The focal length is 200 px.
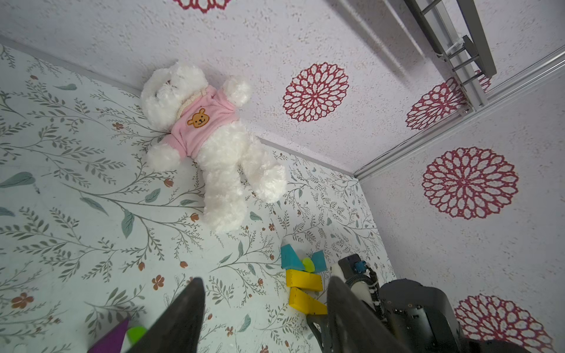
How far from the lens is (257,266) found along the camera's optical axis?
0.371 metres

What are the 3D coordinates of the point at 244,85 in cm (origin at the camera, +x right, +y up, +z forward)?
(-4.2, 14.2, 33.4)

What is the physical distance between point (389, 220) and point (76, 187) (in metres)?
0.863

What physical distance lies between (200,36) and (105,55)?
0.178 metres

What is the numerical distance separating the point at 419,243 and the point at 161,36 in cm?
87.5

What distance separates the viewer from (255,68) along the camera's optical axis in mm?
425

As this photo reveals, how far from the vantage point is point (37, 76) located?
304mm

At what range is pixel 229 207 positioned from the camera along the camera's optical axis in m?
0.307

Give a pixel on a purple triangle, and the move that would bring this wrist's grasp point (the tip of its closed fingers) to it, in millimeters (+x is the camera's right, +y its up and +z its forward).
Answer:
(111, 339), offset (-169, -116, 116)

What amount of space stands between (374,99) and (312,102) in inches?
6.87

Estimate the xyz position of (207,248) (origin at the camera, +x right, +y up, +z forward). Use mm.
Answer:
(-105, -116, 334)

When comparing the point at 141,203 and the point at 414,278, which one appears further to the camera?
the point at 414,278

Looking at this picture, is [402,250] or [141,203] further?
[402,250]

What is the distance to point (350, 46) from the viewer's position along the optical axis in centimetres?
41.5

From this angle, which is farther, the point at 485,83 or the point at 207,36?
the point at 485,83

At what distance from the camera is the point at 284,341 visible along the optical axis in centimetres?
33.7

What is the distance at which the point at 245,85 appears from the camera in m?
0.335

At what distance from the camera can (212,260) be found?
330 mm
